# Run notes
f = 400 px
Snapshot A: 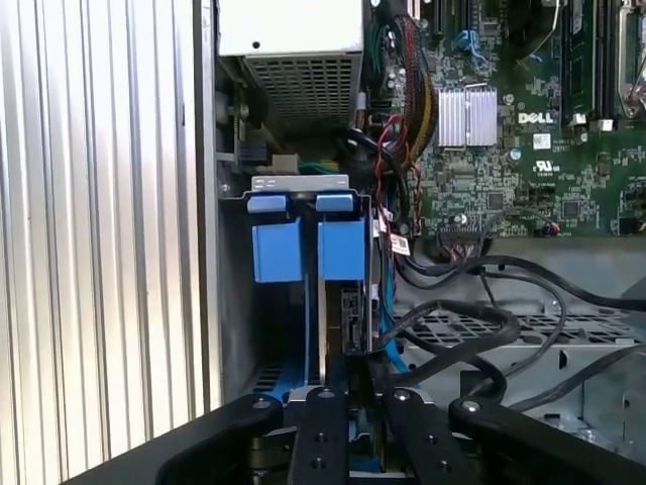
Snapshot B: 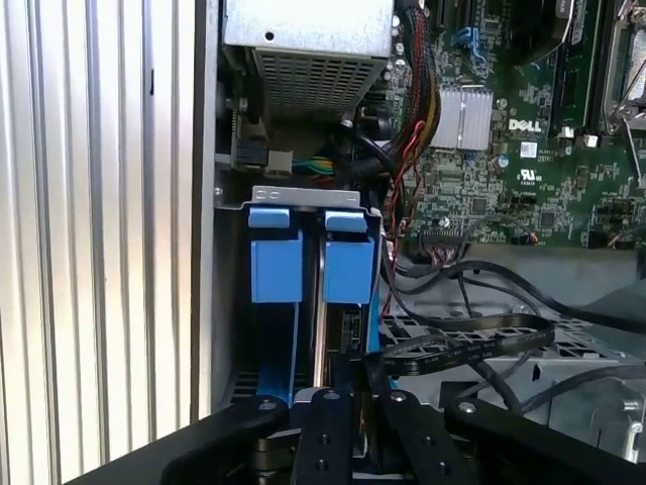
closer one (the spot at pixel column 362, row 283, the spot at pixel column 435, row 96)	the spot at pixel column 362, row 283
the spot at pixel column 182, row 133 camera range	0.303 m
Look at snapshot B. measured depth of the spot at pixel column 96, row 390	0.317 m
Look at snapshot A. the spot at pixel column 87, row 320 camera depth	0.340 m
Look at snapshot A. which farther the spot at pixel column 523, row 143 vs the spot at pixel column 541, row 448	the spot at pixel column 523, row 143
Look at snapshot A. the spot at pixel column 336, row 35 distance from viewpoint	0.169 m
